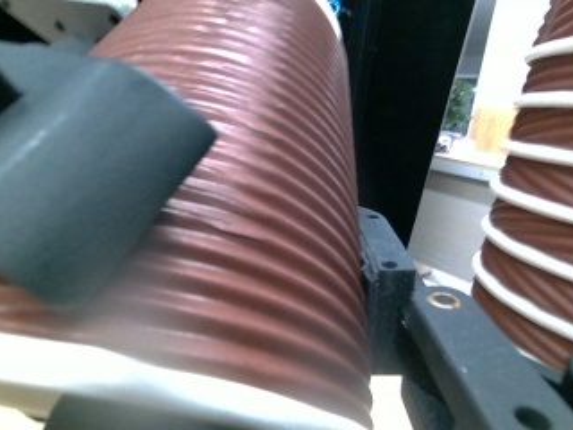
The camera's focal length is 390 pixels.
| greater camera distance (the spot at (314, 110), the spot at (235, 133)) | the spot at (314, 110) |
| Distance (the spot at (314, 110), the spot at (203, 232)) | 1.8 inches |
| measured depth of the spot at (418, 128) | 47.6 inches |
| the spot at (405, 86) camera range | 46.5 inches |
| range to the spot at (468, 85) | 108.3 inches |
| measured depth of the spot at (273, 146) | 3.0 inches |
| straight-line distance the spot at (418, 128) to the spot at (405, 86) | 5.2 inches |
